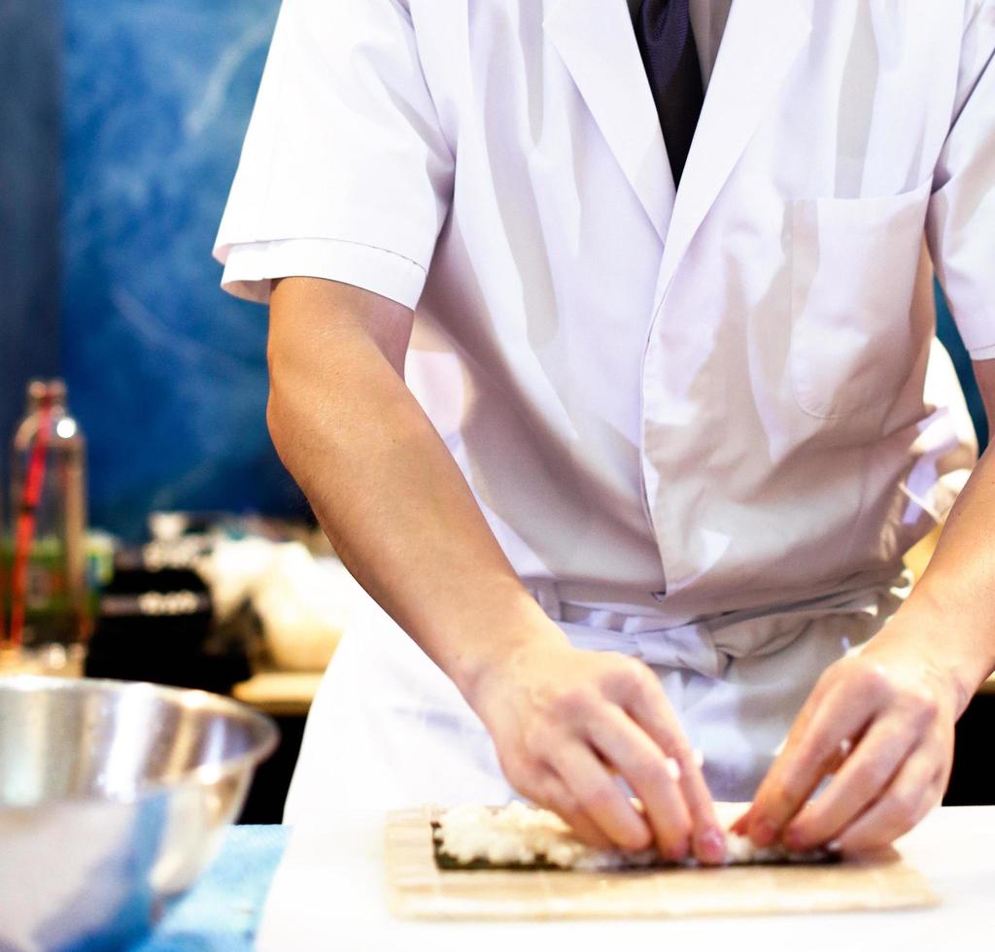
how much farther is the glass bottle at [48, 535] compared to the white apron at [453, 751]
A rough figure will do.
2 ft.
closer to camera: the red straw at [28, 523] or the bamboo sushi rolling mat at [634, 886]?
The bamboo sushi rolling mat.
Which is farther from the spot the photo was taken from, the surface at [116, 392] or the surface at [985, 305]?
The surface at [116, 392].
Distance of the apron waist tie at [693, 633] from the lens? A rough figure will do.
4 ft.
Give the depth of the surface at [714, 431] relative to the camera. A rough figure will do.
4 ft.
Find the depth of the surface at [507, 599]. A rough figure will do.
4 ft.
